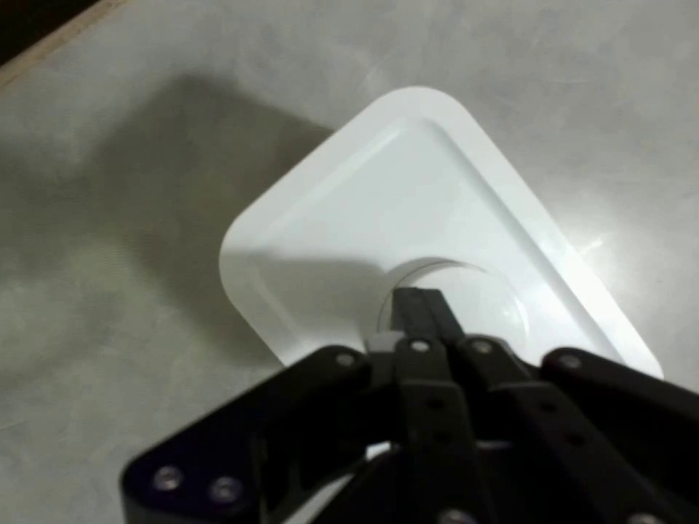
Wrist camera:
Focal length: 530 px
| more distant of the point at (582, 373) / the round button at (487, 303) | round button at (487, 303) |
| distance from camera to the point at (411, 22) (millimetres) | 329 |
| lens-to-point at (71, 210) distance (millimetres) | 327 |
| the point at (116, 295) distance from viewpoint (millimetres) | 338 |
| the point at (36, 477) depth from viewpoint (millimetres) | 351 |
